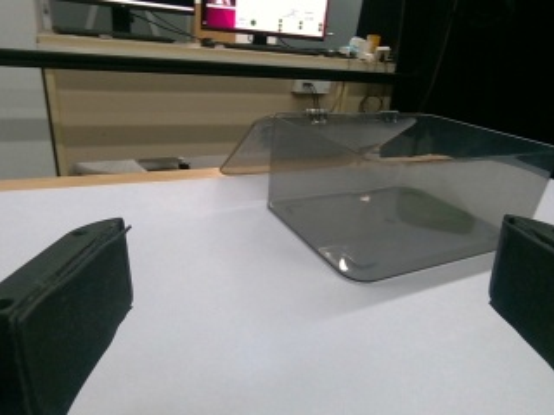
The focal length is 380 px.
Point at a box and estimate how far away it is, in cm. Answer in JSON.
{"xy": [399, 185], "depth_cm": 25.8}
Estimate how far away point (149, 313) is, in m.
0.237
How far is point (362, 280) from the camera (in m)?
0.287
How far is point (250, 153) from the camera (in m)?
0.448
